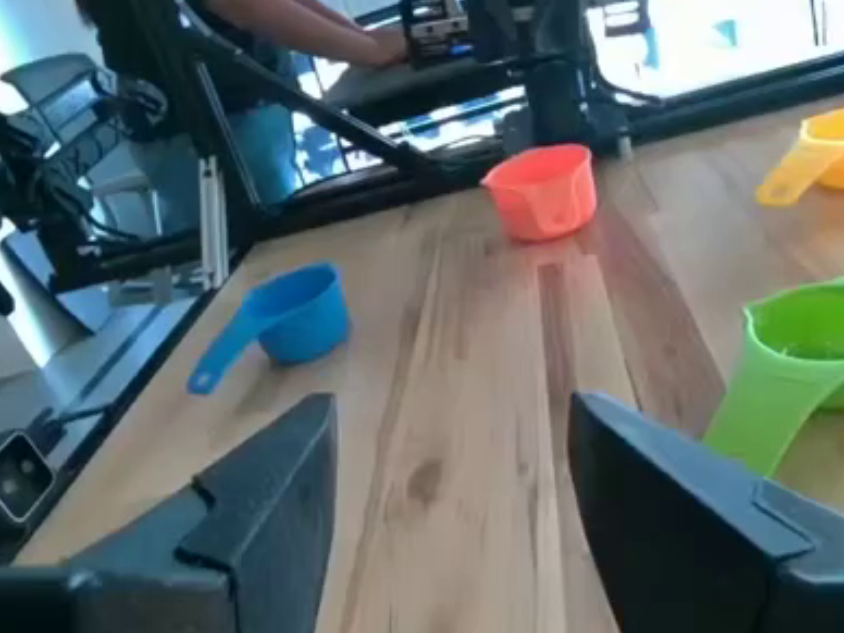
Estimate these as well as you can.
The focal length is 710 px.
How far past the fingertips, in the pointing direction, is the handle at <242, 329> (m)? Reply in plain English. Projected onto the approach axis, the distance from the fingertips to the handle at <242, 329> comes to 0.357 m.
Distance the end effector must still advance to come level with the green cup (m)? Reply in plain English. The forward offset of the green cup from the gripper's fingertips along the gripper's pointing direction is 0.217 m.
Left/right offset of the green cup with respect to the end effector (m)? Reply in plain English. The TCP must translate sideways to align with the green cup, by 0.198 m right.
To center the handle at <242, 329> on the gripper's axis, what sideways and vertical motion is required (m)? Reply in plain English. To line the gripper up with the handle at <242, 329> in its own frame, it should move 0.118 m left and 0.137 m down.
